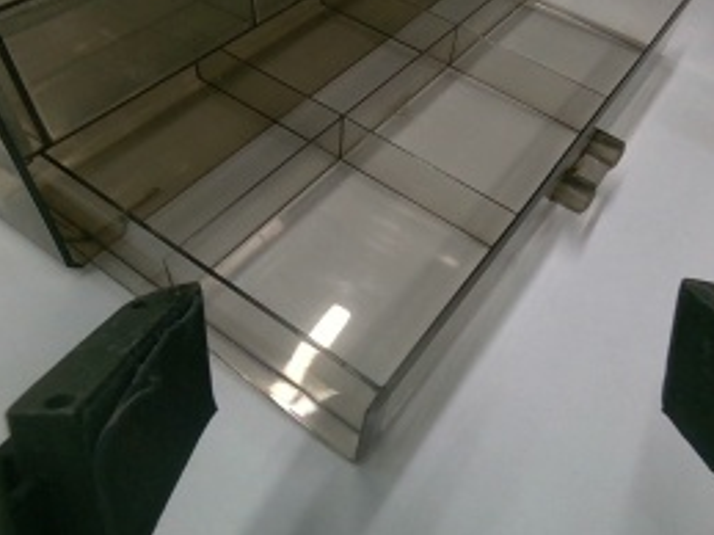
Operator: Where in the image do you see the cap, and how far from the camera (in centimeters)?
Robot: No cap visible
Operator: Find the handle. Give the pixel, then the depth in centimeters.
Robot: [588, 169], 18.7 cm
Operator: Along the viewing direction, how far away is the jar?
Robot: Jar not visible
